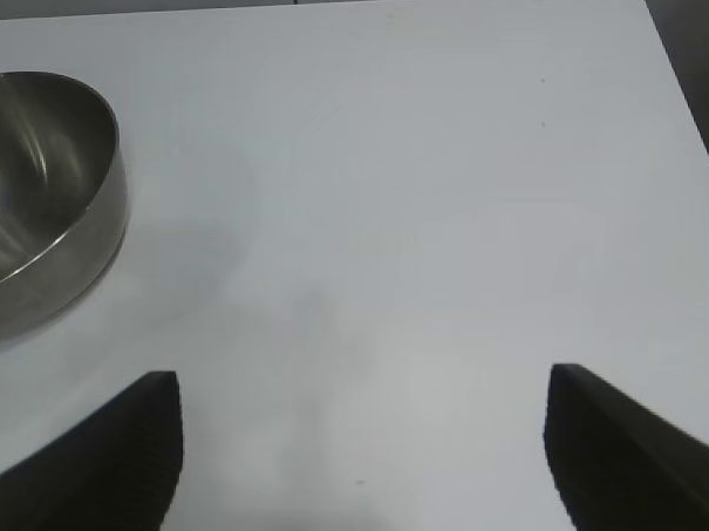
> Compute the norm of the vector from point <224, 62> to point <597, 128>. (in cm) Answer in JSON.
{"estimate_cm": 34.3}
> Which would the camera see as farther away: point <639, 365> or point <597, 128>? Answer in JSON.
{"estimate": "point <597, 128>"}
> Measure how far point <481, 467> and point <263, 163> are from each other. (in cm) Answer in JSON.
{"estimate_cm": 28.6}
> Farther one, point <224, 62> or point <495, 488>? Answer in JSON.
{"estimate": "point <224, 62>"}
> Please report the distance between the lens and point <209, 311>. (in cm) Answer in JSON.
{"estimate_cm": 39.7}
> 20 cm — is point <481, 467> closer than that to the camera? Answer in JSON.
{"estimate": false}
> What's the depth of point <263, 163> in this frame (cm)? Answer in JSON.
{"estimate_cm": 48.5}
